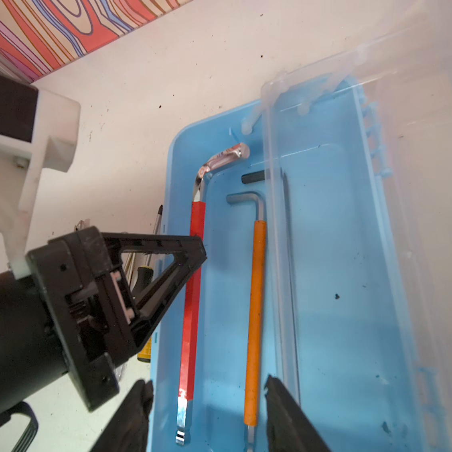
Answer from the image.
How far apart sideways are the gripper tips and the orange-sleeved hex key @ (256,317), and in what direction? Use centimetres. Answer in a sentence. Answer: My estimate is 4.8 centimetres right.
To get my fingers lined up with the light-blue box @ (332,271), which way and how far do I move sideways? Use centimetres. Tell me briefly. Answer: Around 10.9 centimetres right.
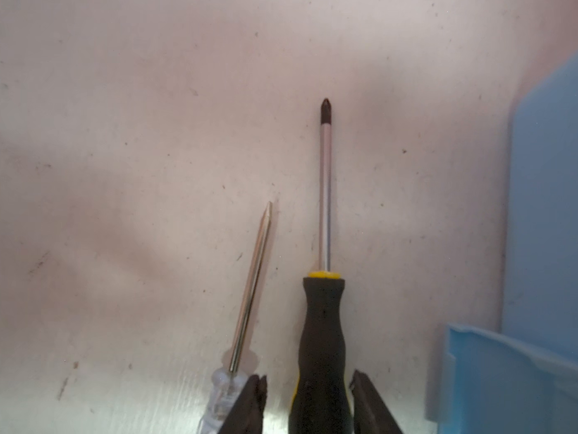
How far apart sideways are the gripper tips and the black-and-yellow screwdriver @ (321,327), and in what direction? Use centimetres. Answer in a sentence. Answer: My estimate is 0.9 centimetres right.
